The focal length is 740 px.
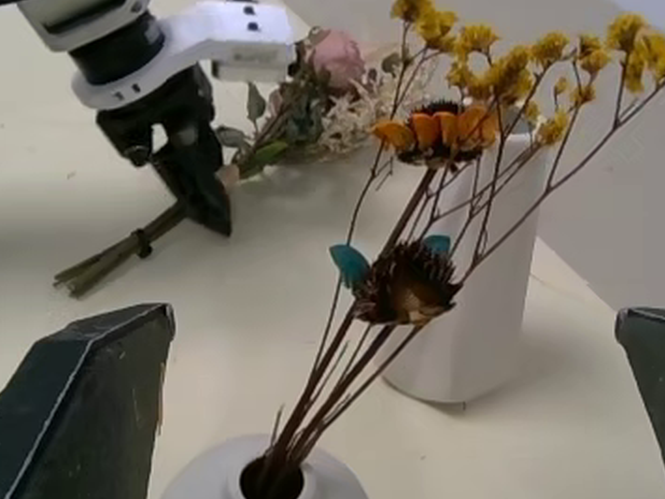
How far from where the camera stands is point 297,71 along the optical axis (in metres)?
0.491

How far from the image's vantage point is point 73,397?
0.069 metres

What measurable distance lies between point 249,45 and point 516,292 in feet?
0.635

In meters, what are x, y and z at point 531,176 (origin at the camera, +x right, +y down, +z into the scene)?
(0.080, -0.029, 0.295)

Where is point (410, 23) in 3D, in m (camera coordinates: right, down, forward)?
(0.021, -0.060, 0.195)

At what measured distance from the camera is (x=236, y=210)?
0.475 meters

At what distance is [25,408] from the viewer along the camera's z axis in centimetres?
6.6

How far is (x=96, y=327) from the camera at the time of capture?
0.083m

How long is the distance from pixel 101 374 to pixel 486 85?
0.141 metres

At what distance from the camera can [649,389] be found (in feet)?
0.320

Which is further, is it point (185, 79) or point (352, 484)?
point (185, 79)

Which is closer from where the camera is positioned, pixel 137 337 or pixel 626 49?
pixel 137 337

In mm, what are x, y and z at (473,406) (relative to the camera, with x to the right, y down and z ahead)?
(71, 78, 367)

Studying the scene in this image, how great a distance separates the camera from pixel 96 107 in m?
0.389

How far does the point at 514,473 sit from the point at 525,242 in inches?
4.30

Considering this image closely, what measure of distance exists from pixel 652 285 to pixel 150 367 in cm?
43.1

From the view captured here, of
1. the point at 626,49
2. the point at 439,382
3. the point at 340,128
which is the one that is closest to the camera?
the point at 626,49

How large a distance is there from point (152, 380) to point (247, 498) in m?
0.129

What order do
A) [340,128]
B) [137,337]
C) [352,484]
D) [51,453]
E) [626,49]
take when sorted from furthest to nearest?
[340,128], [352,484], [626,49], [137,337], [51,453]

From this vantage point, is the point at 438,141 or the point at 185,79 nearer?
the point at 438,141

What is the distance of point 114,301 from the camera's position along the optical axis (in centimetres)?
39.9

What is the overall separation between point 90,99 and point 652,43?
290mm

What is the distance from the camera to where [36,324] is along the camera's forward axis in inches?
14.91
